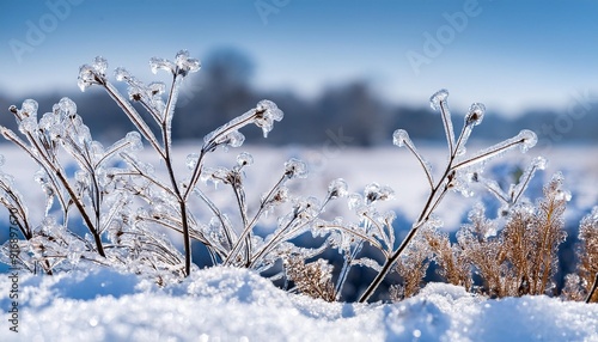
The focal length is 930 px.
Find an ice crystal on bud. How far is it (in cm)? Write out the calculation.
Pixel: (267, 115)
Edge pixels: (264, 136), (269, 101)
Apparent span = √((269 - 264)² + (136 - 101)²) = 35 px
Physical span ≈ 1.7 cm
Distance from the camera = focal length × physical span / apparent span = 930 × 1.7 / 35 = 45.2 cm
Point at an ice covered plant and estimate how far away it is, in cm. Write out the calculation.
Pixel: (451, 171)
Edge pixels: (360, 300), (484, 109)
Apparent span = √((484 - 360)² + (300 - 109)²) = 228 px
Physical span ≈ 11.5 cm
Distance from the camera = focal length × physical span / apparent span = 930 × 11.5 / 228 = 46.9 cm
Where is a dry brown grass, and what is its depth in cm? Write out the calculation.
Pixel: (507, 248)
Edge pixels: (440, 274), (563, 224)
Apparent span = √((563 - 440)² + (274 - 224)²) = 133 px
Physical span ≈ 7.4 cm
Distance from the camera = focal length × physical span / apparent span = 930 × 7.4 / 133 = 51.7 cm
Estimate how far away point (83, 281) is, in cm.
36.9
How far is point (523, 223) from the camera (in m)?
0.508
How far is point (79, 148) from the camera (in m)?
0.469
